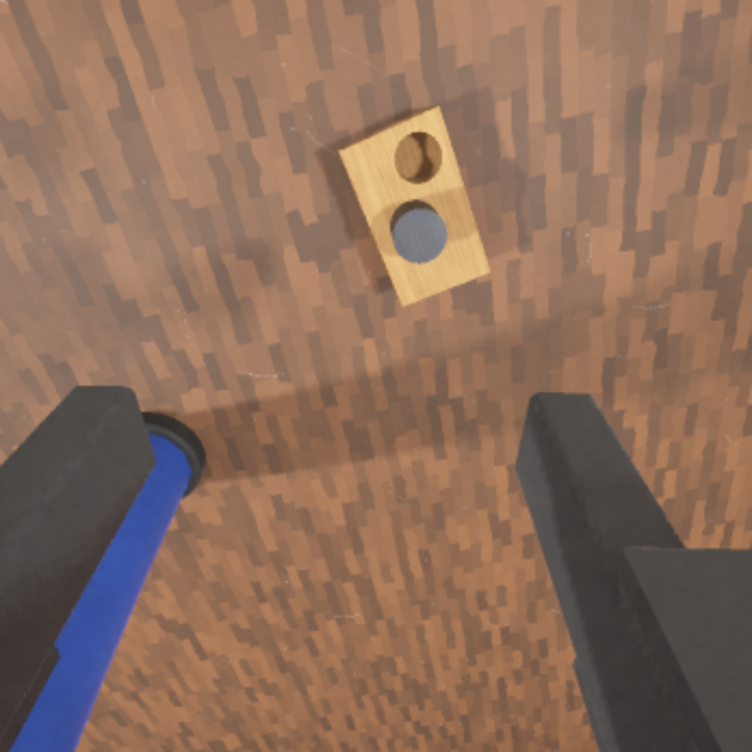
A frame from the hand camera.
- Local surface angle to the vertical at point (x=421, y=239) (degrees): 90
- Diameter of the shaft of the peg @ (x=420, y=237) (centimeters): 3.1
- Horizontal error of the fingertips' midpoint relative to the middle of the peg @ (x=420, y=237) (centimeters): 3.9
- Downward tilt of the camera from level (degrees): 61
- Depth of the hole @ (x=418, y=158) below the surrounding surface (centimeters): 2.7
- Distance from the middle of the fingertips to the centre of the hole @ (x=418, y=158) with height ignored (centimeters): 5.8
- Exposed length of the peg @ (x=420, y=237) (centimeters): 3.2
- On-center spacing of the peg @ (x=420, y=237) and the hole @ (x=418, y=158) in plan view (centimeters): 3.9
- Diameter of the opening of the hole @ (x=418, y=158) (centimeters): 2.9
